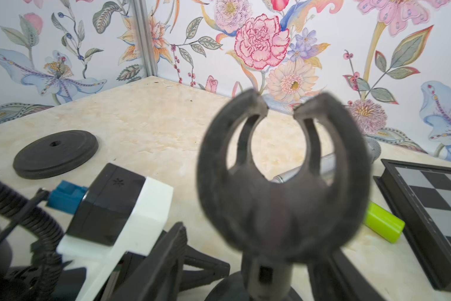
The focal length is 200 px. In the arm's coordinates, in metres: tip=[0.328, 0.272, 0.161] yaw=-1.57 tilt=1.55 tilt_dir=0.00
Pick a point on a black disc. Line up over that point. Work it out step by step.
Black disc: at (58, 153)
Spot straight below the gripper: (246, 235)
Gap right in the image: about -0.314 m
Gap up in the image: about 0.208 m
Image right, in the arm's axes = (cos(yaw), sin(yaw)) = (cos(-1.57), sin(-1.57)) = (0.001, -1.000)
Image up, in the arm's axes = (-sin(yaw), cos(yaw)) = (1.000, 0.001)
Move = gap right * image right + gap up * image up = -0.314 * (0.001, -1.000) + 0.208 * (1.000, 0.001) = (0.208, 0.314) m
New position = tip + move = (0.328, 0.272) + (0.208, 0.314) = (0.536, 0.586) m
Length of the move = sqrt(0.208^2 + 0.314^2) = 0.377 m
Lined up before the move (within 0.02 m)? 0.377 >= 0.02, so no
